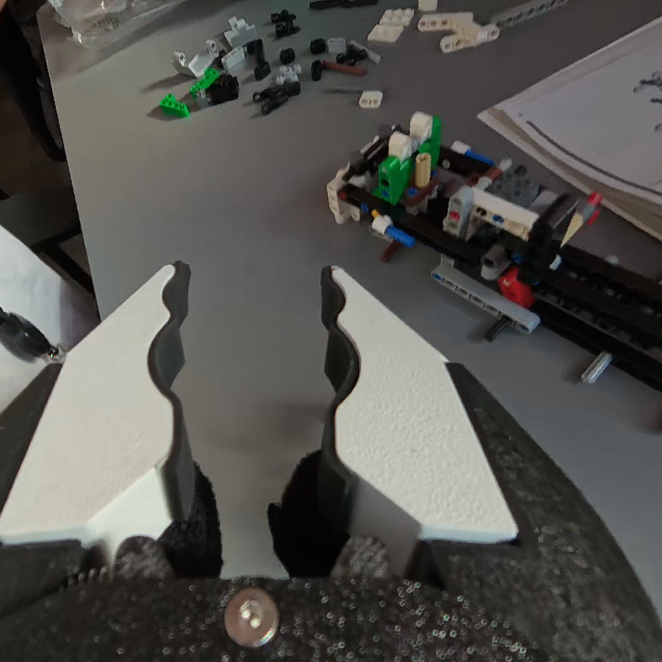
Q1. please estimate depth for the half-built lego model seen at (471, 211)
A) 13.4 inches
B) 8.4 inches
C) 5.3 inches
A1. B

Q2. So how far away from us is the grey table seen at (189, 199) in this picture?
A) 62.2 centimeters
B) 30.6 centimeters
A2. B

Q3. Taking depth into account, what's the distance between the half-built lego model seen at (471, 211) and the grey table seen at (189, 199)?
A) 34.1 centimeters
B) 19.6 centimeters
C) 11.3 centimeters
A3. B

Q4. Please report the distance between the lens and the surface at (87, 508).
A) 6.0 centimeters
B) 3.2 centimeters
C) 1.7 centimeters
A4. A

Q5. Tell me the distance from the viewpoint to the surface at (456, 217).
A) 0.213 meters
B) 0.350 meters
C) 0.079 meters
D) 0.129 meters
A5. A

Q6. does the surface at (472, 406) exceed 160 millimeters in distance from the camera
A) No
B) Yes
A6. A

